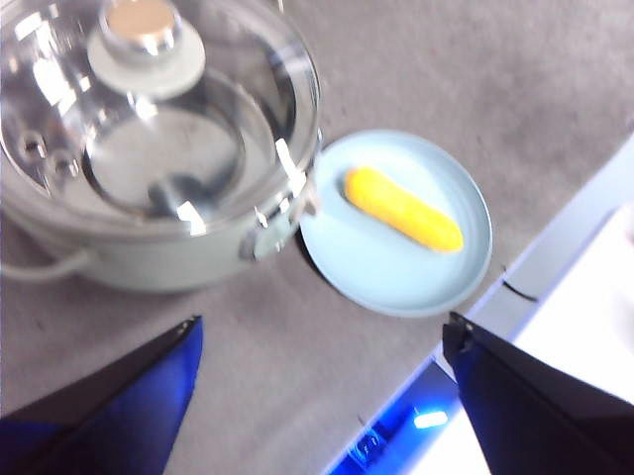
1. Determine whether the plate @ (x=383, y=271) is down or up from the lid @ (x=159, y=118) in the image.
down
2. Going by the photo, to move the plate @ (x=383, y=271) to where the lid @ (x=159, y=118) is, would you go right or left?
left
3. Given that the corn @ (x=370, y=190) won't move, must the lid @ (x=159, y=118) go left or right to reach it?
right
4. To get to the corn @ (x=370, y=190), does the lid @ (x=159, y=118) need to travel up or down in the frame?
down
